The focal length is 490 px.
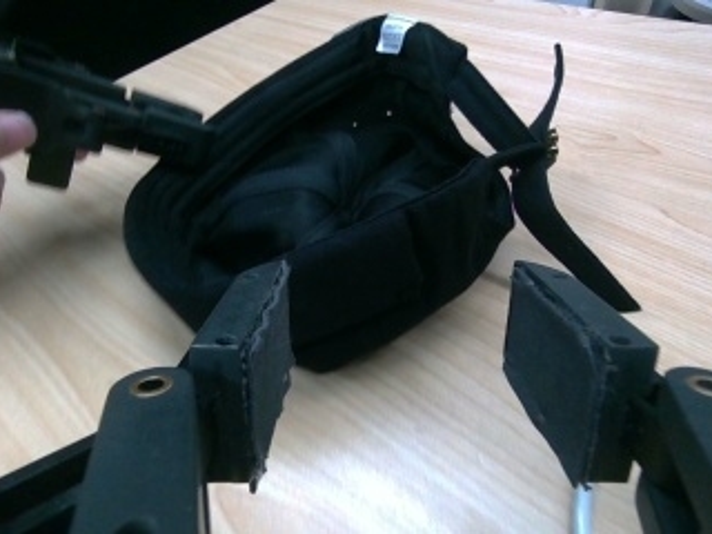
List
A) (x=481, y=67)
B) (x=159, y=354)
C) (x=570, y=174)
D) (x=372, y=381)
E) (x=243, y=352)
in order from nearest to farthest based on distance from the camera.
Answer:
(x=243, y=352), (x=372, y=381), (x=159, y=354), (x=570, y=174), (x=481, y=67)

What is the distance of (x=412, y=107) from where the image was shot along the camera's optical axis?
238 millimetres

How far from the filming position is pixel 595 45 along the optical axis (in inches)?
14.66

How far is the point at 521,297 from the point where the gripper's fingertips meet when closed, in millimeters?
30

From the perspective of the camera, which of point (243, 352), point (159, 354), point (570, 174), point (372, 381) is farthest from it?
point (570, 174)

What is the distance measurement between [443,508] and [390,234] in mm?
94

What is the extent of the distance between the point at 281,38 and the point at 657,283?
14.95 inches

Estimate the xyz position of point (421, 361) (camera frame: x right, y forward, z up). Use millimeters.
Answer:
(27, 201, -39)

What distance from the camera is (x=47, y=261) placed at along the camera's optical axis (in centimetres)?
27.4

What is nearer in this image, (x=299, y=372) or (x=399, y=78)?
(x=299, y=372)

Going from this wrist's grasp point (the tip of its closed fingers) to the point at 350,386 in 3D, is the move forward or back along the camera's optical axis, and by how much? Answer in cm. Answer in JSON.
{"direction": "forward", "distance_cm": 8.5}

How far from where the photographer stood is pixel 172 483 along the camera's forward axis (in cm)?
5.1

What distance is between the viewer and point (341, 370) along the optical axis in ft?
0.665

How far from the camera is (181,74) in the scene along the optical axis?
42.0 centimetres

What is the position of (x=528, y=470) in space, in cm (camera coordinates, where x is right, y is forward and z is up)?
(6.0, 16.6, -7.1)

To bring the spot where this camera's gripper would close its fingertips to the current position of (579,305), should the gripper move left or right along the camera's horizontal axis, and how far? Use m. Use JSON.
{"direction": "right", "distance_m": 0.027}

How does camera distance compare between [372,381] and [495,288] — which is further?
[495,288]

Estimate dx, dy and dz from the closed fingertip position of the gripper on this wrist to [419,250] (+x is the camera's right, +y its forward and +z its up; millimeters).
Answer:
(13, 60, 12)

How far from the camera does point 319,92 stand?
241mm

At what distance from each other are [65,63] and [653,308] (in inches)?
11.97

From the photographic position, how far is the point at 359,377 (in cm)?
19.9

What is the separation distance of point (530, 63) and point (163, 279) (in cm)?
30.9

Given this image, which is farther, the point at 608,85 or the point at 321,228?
the point at 608,85

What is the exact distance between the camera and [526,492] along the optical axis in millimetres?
162

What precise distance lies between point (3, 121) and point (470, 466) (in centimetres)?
22.7

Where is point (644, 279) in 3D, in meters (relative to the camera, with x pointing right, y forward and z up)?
(0.130, 0.216, -0.006)

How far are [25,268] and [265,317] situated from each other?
25.6 centimetres
